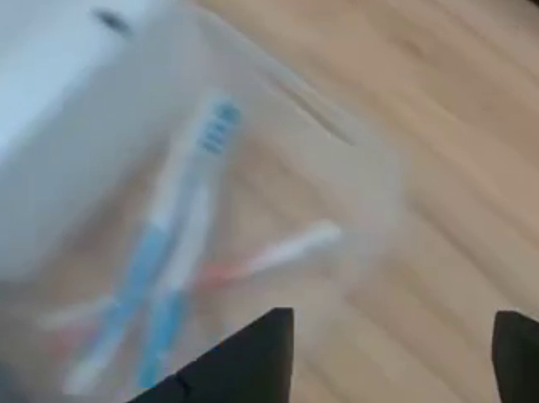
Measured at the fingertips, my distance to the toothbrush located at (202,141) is 9.3 inches.
